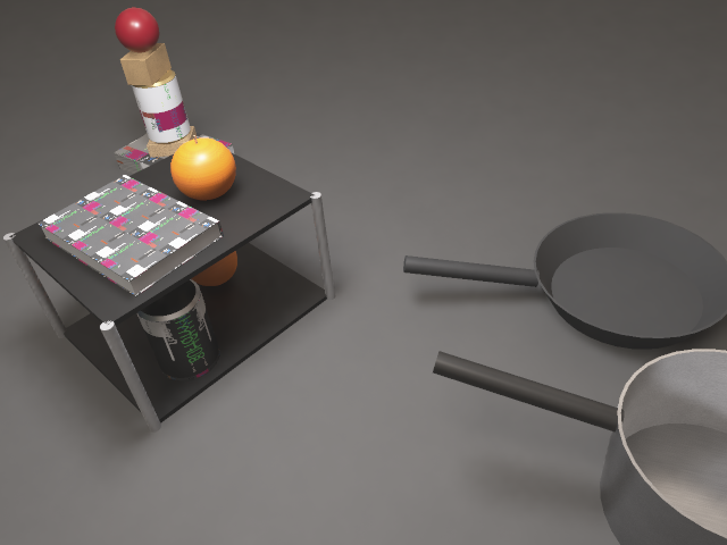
[INFO] less depth (the box @ x=145, y=66 vs point x=501, y=413): point x=501, y=413
[INFO] less depth (the ball @ x=136, y=30 vs the book @ x=131, y=233): book
[INFO] less depth (point x=619, y=158 vs point x=501, y=90): point x=619, y=158
[INFO] less depth (the can @ x=163, y=109 vs point x=671, y=273): point x=671, y=273
[INFO] less depth (point x=640, y=267 vs point x=335, y=14): point x=640, y=267
